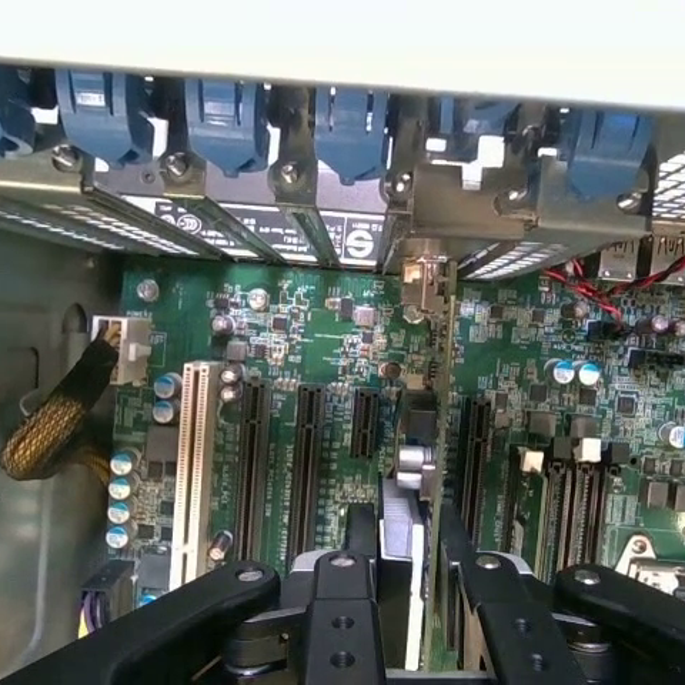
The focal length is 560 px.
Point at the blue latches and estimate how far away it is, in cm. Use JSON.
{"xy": [226, 122], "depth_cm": 8.7}
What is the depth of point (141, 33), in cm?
5.8
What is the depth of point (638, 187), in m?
0.099
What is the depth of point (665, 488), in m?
0.206
